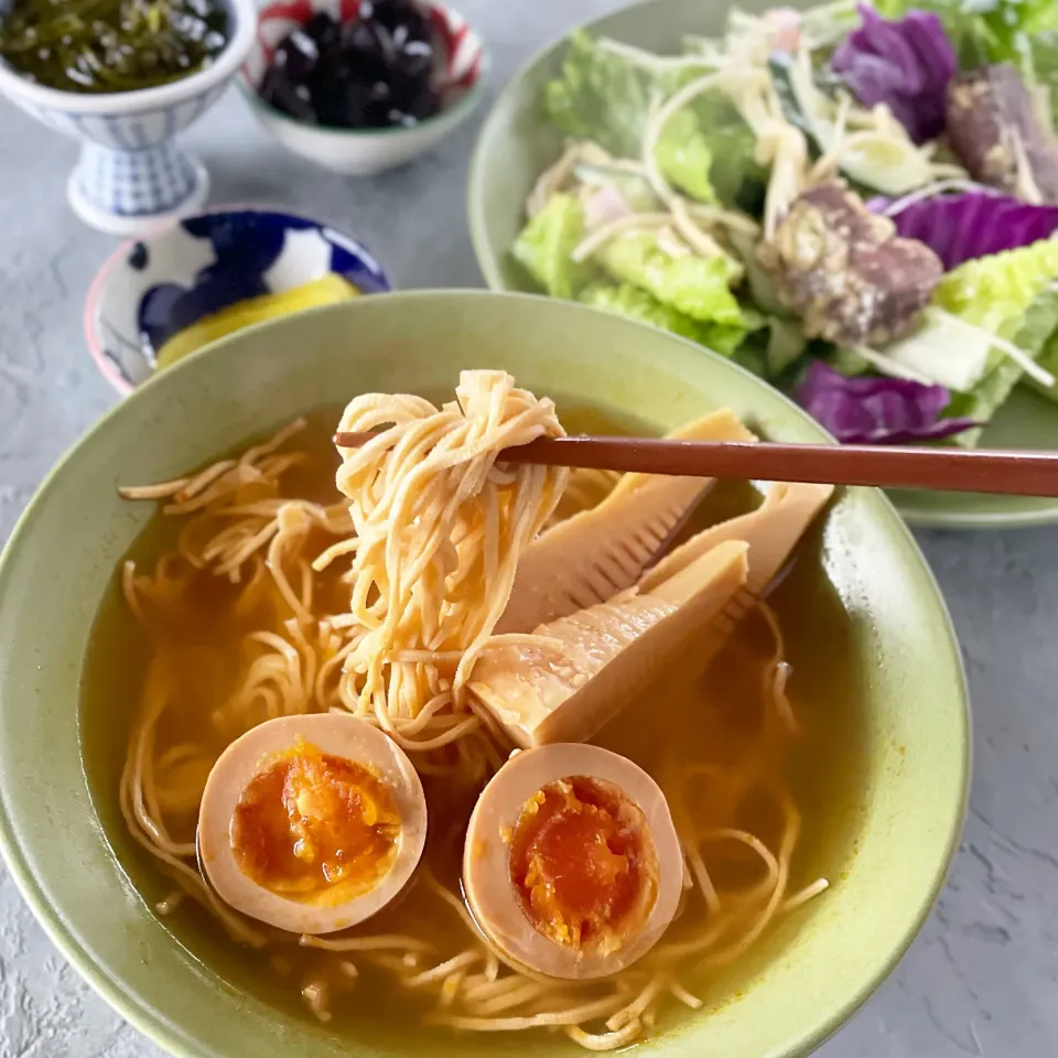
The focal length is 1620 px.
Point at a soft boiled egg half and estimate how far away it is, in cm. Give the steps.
Location: (573, 862)
Opposite edges: (560, 745), (584, 976)
Span in the image = sqrt((584 - 560)**2 + (976 - 745)**2) = 232 px
Actual span ~ 5.2 cm
Distance = focal length * actual span / span in the image = 1620 * 5.2 / 232 = 36.3 cm
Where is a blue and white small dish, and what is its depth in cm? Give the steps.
Location: (208, 280)
Opposite edges: (85, 322), (352, 236)
Span in the image = sqrt((352 - 85)**2 + (322 - 236)**2) = 281 px
Actual span ~ 8.0 cm
Distance = focal length * actual span / span in the image = 1620 * 8.0 / 281 = 46.1 cm
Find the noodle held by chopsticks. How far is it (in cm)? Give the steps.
Location: (438, 533)
Opposite edges: (385, 729), (481, 371)
Span in the image = sqrt((481 - 385)**2 + (729 - 371)**2) = 371 px
Actual span ~ 8.2 cm
Distance = focal length * actual span / span in the image = 1620 * 8.2 / 371 = 35.8 cm
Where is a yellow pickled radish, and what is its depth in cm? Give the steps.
Location: (255, 314)
Opposite edges: (158, 354), (347, 281)
Span in the image = sqrt((347 - 158)**2 + (354 - 281)**2) = 203 px
Actual span ~ 5.8 cm
Distance = focal length * actual span / span in the image = 1620 * 5.8 / 203 = 46.3 cm
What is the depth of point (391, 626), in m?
0.369
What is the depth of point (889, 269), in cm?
47.4
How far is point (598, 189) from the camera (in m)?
0.501
